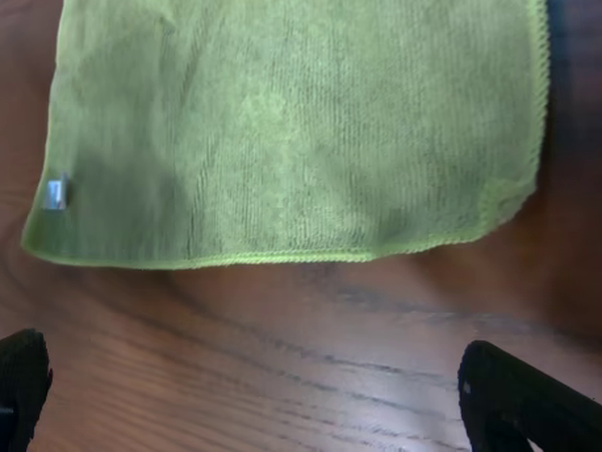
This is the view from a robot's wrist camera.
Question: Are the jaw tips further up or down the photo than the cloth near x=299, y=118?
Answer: In the photo, the jaw tips appear further down.

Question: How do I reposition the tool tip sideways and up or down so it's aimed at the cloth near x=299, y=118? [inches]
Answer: The sideways and vertical offset from the gripper's axis to the cloth near x=299, y=118 is 0.7 inches to the right and 1.3 inches up.

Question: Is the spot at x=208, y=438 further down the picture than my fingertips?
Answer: Yes.

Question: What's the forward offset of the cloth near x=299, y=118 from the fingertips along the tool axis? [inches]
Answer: Along the gripper's pointing direction, the cloth near x=299, y=118 lies ahead of the fingertips by 4.1 inches.

